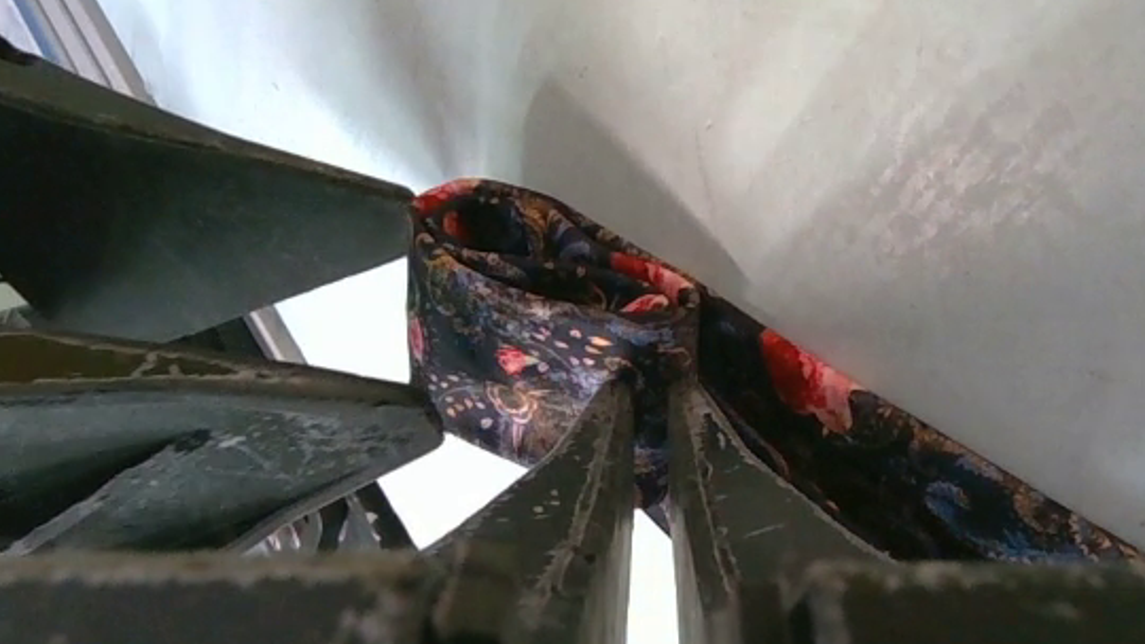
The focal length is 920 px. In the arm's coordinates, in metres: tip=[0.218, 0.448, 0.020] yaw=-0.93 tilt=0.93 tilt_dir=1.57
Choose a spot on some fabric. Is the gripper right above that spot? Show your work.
Fabric: at (548, 312)
Spot straight below the gripper: (698, 374)
Gap right in the picture ≈ -0.009 m
Gap up in the picture ≈ 0.017 m
Picture right, in the arm's axes = (cos(yaw), sin(yaw)) = (cos(-0.93), sin(-0.93)) = (0.598, -0.802)
Picture up, in the arm's axes = (-sin(yaw), cos(yaw)) = (0.802, 0.598)
Move = gap right · picture right + gap up · picture up = -0.009 · (0.598, -0.802) + 0.017 · (0.802, 0.598) = (0.008, 0.017) m
Goal = tip + move = (0.218, 0.448) + (0.008, 0.017) = (0.226, 0.465) m
Length of the move = √(0.008² + 0.017²) = 0.019 m
Lined up (within 0.02 m)? 0.019 < 0.02, so yes
